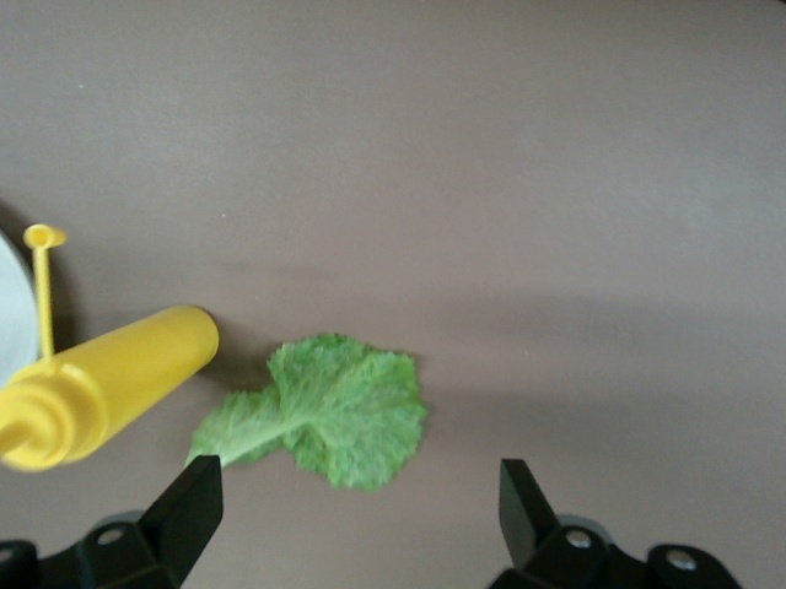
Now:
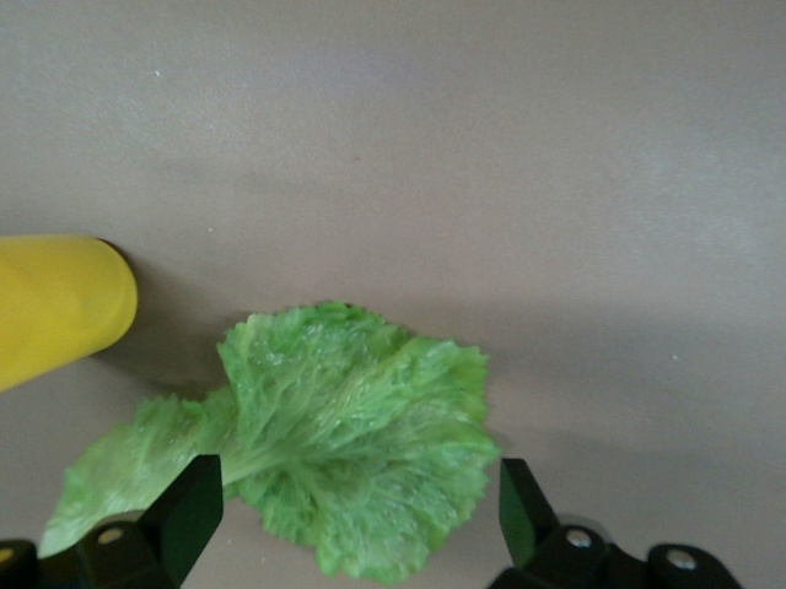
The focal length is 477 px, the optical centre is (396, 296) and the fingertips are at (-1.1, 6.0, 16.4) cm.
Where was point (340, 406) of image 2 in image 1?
[335, 391]
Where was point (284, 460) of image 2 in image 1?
[306, 423]
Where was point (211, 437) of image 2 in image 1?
[266, 411]
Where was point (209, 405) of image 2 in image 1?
[264, 394]
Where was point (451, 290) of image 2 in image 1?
[394, 322]
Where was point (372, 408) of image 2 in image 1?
[352, 391]
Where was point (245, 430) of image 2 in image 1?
[284, 406]
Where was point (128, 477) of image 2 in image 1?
[224, 435]
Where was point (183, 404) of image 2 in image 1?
[250, 394]
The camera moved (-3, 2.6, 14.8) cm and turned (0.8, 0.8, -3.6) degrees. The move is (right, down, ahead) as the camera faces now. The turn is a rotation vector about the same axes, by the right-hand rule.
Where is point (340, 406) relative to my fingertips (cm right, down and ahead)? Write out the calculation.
Same point in image 1: (335, 391)
Lens distortion: small
Without the rotation = (335, 391) rotated by (-0.8, -0.8, 3.6) degrees = (322, 394)
Parallax in x = 322 - 340 = -18 px
Pixels from centre = 322 - 396 = -74 px
Depth = (focal length · move right - pixels from centre · move ahead) / parallax = (477 · (-3) - (-74) · 14.8) / (-18) = (-1431 - (-1095.2)) / (-18) = -335.8 / (-18) = 18.7 cm
Right of the camera = (x - centre x) · depth / focal length = (340 - 396) · 18.7 / 477 = -2.2 cm
Down from the camera = (y - centre y) · depth / focal length = (406 - 296) · 18.7 / 477 = 4.3 cm
Offset = (right, down, depth) - fingertips = (-2.2, 4.3, 18.7) - (-1.1, 6.0, 16.4) = (-1.1, -1.7, 2.3) cm
Between the fingers? no
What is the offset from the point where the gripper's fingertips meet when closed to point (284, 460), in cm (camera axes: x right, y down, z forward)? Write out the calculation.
Same point in image 1: (306, 423)
Lens distortion: small
Without the rotation = (306, 423) rotated by (-0.8, -0.8, 3.6) degrees = (291, 424)
Parallax in y = 424 - 460 = -36 px
Pixels from centre = 424 - 296 = 128 px
Depth = (focal length · move down - pixels from centre · move ahead) / parallax = (477 · 2.6 - 128 · 14.8) / (-36) = (1240.2 - 1894.4) / (-36) = -654.2 / (-36) = 18.2 cm
Right of the camera = (x - centre x) · depth / focal length = (284 - 396) · 18.2 / 477 = -4.3 cm
Down from the camera = (y - centre y) · depth / focal length = (460 - 296) · 18.2 / 477 = 6.3 cm
Offset = (right, down, depth) - fingertips = (-4.3, 6.3, 18.2) - (-1.1, 6.0, 16.4) = (-3.2, 0.3, 1.8) cm
Between the fingers? no
